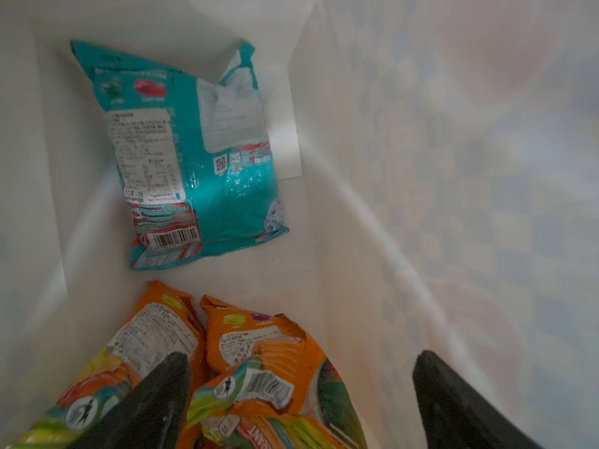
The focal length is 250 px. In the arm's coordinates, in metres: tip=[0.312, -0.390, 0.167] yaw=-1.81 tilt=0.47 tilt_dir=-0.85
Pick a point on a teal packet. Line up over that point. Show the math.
Teal packet: at (185, 127)
Spot straight below the gripper: (253, 269)
Gap right in the image ≈ -0.049 m
Gap up in the image ≈ 0.107 m
Image right, in the arm's axes = (cos(yaw), sin(yaw)) = (cos(-1.81), sin(-1.81)) = (-0.237, -0.972)
Image up, in the arm's axes = (-sin(yaw), cos(yaw)) = (0.972, -0.237)
Move = gap right · image right + gap up · image up = -0.049 · (-0.237, -0.972) + 0.107 · (0.972, -0.237) = (0.116, 0.022) m
New position = tip + move = (0.312, -0.390) + (0.116, 0.022) = (0.428, -0.368) m
Length of the move = √(0.116² + 0.022²) = 0.118 m
Lined up before moving (within 0.02 m)? 0.118 ≥ 0.02, so no
